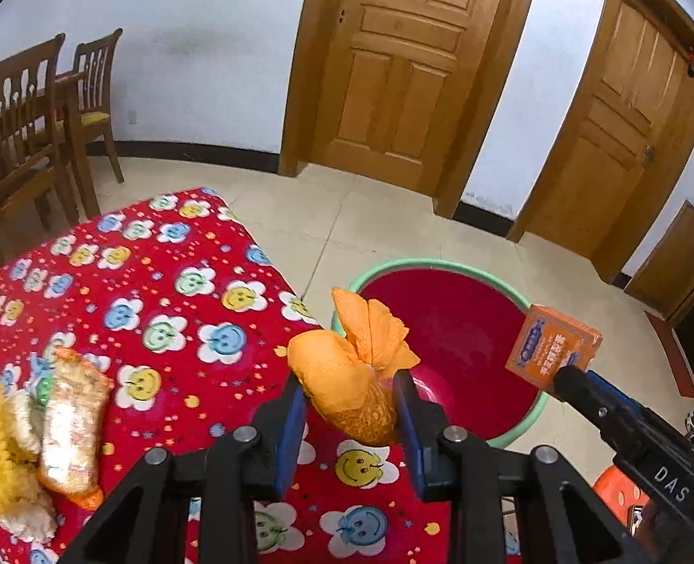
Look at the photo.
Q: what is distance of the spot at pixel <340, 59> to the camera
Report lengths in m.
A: 1.326m
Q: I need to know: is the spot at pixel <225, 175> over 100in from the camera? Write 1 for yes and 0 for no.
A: 0
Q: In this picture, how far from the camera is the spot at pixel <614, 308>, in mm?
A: 1402mm
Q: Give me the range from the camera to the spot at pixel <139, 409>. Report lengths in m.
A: 0.158m
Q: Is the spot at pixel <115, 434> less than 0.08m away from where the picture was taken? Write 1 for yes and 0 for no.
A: 0
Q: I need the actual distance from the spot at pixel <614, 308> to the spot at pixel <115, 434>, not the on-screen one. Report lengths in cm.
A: 224.5cm
